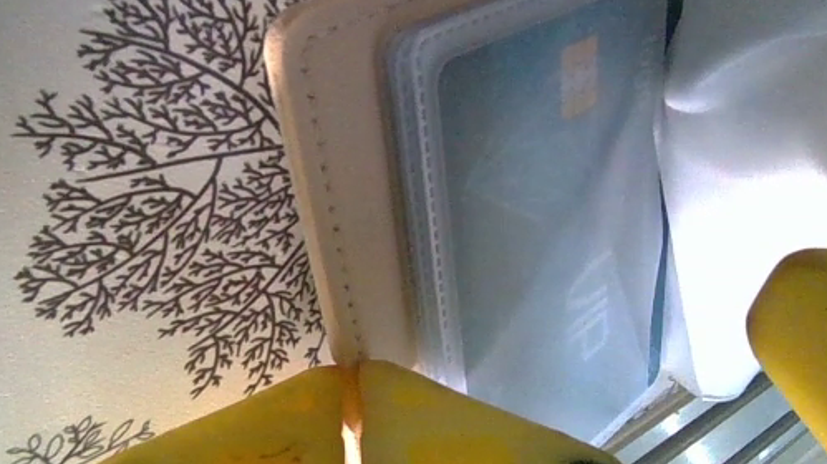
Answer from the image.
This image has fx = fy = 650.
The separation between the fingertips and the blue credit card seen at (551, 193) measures 4.4 centimetres.
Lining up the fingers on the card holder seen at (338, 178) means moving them 0.2 centimetres left and 3.3 centimetres up.
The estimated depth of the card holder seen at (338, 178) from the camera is 8.4 centimetres.
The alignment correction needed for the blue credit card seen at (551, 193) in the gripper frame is 3.2 centimetres right and 2.2 centimetres up.
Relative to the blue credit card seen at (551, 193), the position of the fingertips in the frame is lower.
